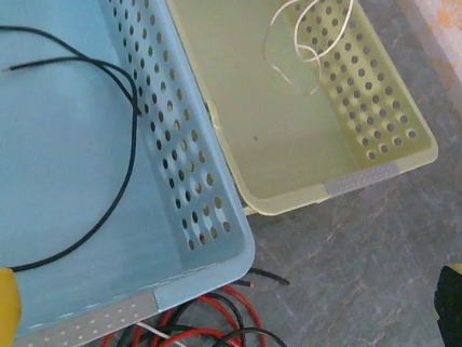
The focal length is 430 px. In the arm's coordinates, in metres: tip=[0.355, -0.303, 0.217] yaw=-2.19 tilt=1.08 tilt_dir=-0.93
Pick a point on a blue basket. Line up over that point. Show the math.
Blue basket: at (2, 167)
Spot straight below the gripper: (94, 336)
Offset right in the picture ~ -0.055 m
Offset up in the picture ~ 0.102 m
Picture right, in the arm's axes = (cos(yaw), sin(yaw)) = (cos(-2.19), sin(-2.19)) = (-0.580, -0.814)
Picture up, in the arm's axes = (-sin(yaw), cos(yaw)) = (0.814, -0.580)
Move = offset right * picture right + offset up * picture up = -0.055 * (-0.580, -0.814) + 0.102 * (0.814, -0.580) = (0.115, -0.014) m
Target = tip + move = (0.355, -0.303) + (0.115, -0.014) = (0.470, -0.317) m
Distance to move = sqrt(0.115**2 + (-0.014)**2) = 0.116 m
Lined up to begin with (within 0.02 m)? 0.116 >= 0.02, so no
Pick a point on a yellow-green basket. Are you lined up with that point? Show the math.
Yellow-green basket: at (300, 150)
Spot straight below the gripper: (94, 336)
Offset right in the picture ~ 0.185 m
Offset up in the picture ~ 0.170 m
Picture right, in the arm's axes = (cos(yaw), sin(yaw)) = (cos(-2.19), sin(-2.19)) = (-0.580, -0.814)
Picture up, in the arm's axes = (-sin(yaw), cos(yaw)) = (0.814, -0.580)
Move = offset right * picture right + offset up * picture up = 0.185 * (-0.580, -0.814) + 0.170 * (0.814, -0.580) = (0.031, -0.249) m
Target = tip + move = (0.355, -0.303) + (0.031, -0.249) = (0.386, -0.552) m
Distance to move = sqrt(0.031**2 + (-0.249)**2) = 0.251 m
Lined up (within 0.02 m)? 0.251 >= 0.02, so no
